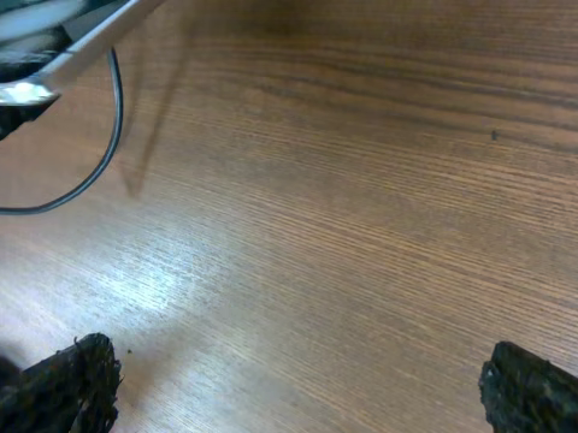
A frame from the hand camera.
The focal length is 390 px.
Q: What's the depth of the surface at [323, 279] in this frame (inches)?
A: 9.3
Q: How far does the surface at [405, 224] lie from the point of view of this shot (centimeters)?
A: 21.0
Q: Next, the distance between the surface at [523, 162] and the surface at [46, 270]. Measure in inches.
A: 16.3
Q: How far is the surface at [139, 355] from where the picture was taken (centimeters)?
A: 32.2
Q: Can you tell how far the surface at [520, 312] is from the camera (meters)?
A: 0.182
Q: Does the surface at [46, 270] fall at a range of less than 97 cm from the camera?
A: yes
